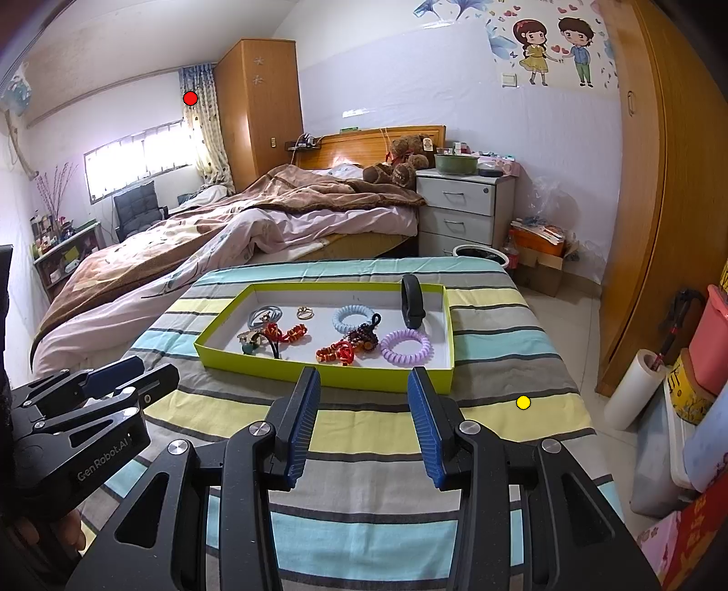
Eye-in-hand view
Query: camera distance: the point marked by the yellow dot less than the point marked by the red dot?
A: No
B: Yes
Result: B
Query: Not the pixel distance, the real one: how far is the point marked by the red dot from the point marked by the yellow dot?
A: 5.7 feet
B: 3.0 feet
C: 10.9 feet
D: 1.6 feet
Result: C
